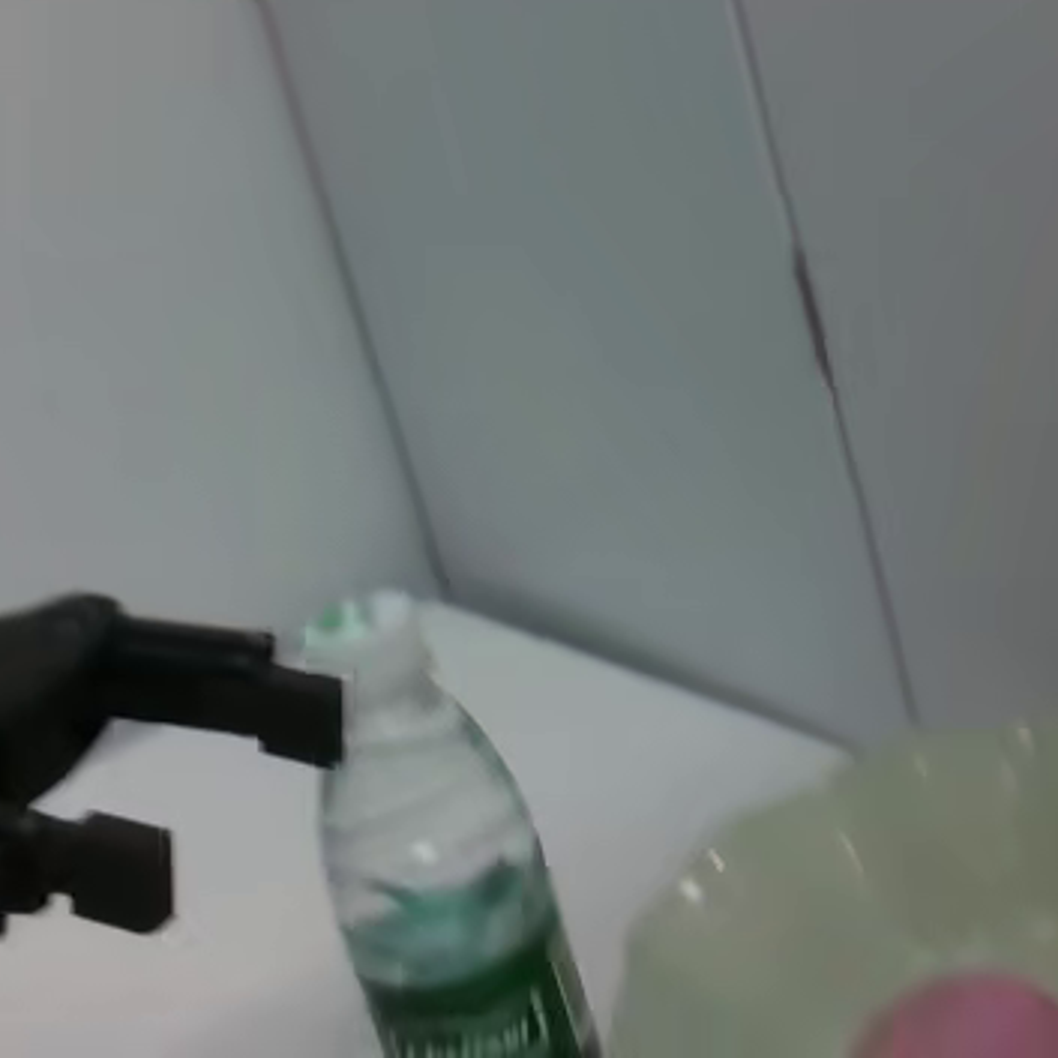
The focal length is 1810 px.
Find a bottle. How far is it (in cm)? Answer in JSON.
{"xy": [430, 840], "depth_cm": 48.1}
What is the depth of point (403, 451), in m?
0.972
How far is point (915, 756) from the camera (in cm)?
57.6
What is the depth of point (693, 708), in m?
0.770
